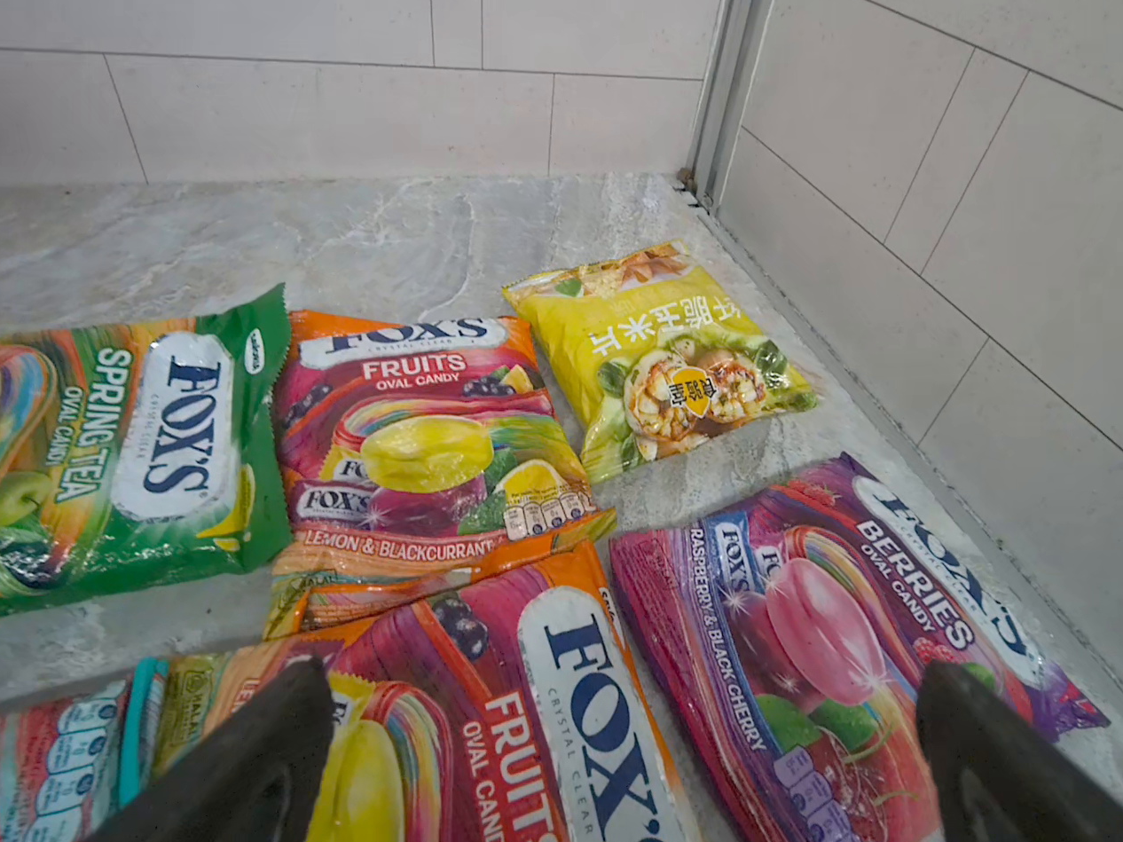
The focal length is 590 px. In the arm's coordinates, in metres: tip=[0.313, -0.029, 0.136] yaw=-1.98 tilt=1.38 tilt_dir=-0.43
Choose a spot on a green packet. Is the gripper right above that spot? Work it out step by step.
Green packet: at (19, 473)
Spot straight below the gripper: below the image
Offset right in the image ≈ -0.202 m
Offset up in the image ≈ 0.103 m
Image right, in the arm's axes = (cos(yaw), sin(yaw)) = (cos(-1.98), sin(-1.98)) = (-0.398, -0.917)
Image up, in the arm's axes = (-sin(yaw), cos(yaw)) = (0.917, -0.398)
Move = offset right · image right + offset up · image up = -0.202 · (-0.398, -0.917) + 0.103 · (0.917, -0.398) = (0.175, 0.144) m
New position = tip + move = (0.313, -0.029) + (0.175, 0.144) = (0.488, 0.115) m
Length of the move = √(0.175² + 0.144²) = 0.227 m
Lined up (within 0.02 m)? 0.227 ≥ 0.02, so no
